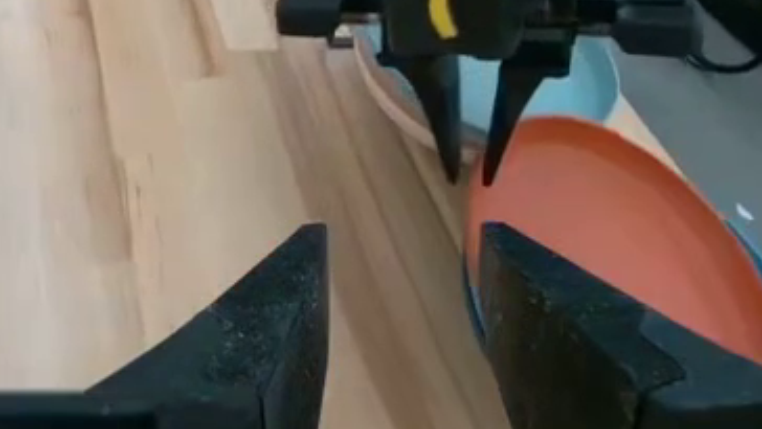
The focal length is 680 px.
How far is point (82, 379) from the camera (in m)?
0.34
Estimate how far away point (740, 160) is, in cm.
205.1
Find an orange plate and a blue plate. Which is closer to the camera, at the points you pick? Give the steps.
Orange plate: pixel (587, 193), depth ~ 42.7 cm
Blue plate: pixel (583, 95), depth ~ 49.4 cm
Depths: 42.7 < 49.4
Closer to the camera: orange plate
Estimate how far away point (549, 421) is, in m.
0.08
